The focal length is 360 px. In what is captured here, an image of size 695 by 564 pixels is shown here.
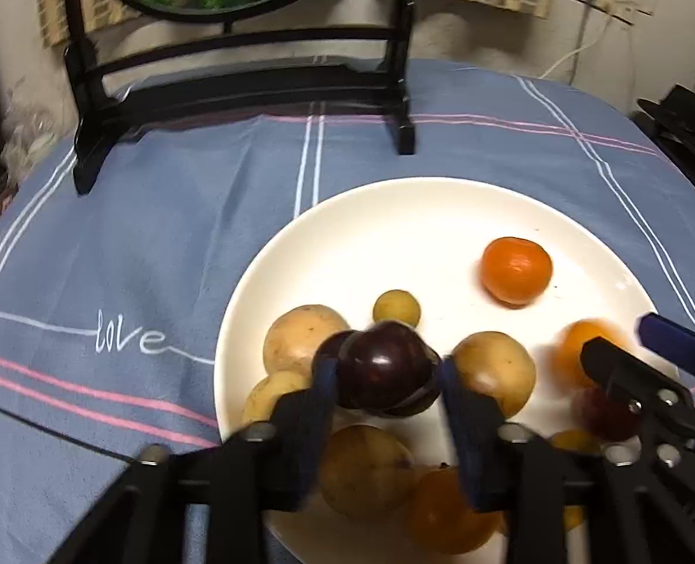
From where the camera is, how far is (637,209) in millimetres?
268

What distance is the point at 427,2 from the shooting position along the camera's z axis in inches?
28.51

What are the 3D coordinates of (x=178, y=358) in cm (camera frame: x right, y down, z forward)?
(-9.3, 4.2, 18.0)

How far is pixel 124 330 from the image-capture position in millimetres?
179

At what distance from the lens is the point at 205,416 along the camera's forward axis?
0.160 m

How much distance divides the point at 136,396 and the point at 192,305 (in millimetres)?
67

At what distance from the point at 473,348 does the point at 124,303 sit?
20.0 centimetres

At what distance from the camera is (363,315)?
7.90 inches

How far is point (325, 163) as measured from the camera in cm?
30.9

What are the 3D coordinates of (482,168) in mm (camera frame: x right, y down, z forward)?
(121, -103, 301)

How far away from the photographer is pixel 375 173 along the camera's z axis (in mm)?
303

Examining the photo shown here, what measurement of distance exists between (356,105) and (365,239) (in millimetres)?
244

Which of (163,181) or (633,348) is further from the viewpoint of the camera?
(163,181)

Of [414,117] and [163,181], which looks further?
[414,117]

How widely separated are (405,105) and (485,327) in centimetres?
23.1

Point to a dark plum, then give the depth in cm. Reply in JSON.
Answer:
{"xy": [388, 370], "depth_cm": 10.5}

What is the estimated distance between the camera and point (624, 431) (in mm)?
125

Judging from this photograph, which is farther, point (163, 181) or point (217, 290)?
point (163, 181)
